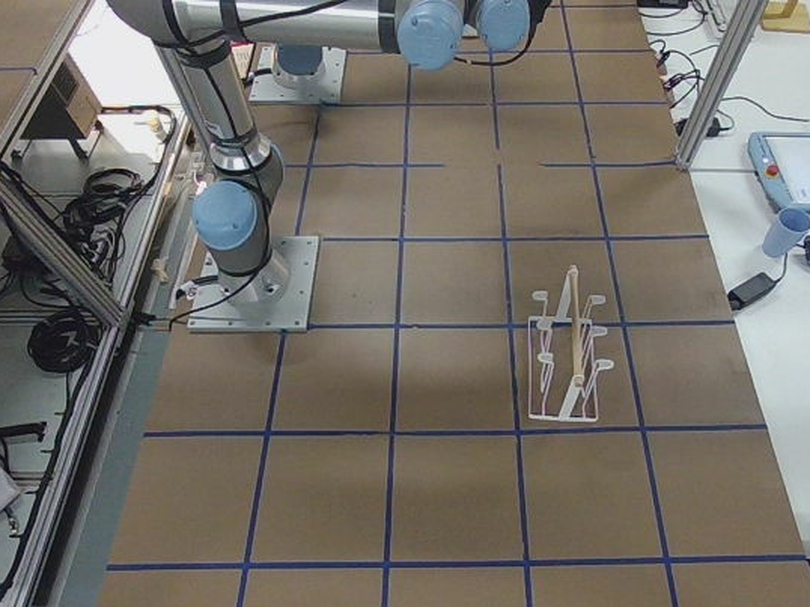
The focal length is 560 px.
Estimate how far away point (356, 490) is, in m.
1.01
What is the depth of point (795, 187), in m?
1.44
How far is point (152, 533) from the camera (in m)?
0.97
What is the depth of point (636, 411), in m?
1.08
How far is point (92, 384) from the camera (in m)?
1.85
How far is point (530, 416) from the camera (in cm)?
107.7
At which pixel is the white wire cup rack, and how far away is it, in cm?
(562, 345), 114.3 cm
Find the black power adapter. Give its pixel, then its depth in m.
(738, 297), 1.274 m
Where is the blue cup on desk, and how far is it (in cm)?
(791, 223), 131.5 cm
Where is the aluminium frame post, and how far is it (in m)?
(730, 65), 1.155 m
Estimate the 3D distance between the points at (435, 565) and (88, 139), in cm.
243.7
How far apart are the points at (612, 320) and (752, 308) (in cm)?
37.4
